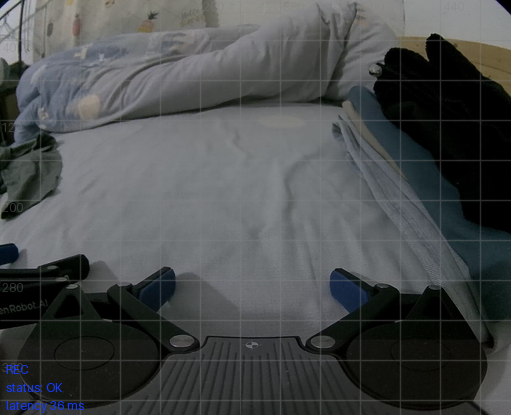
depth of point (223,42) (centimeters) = 62
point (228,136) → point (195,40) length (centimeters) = 52
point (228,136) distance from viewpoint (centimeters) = 36
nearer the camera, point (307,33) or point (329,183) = point (329,183)
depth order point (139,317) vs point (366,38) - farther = point (366,38)
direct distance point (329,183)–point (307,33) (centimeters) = 51
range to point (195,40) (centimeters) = 61
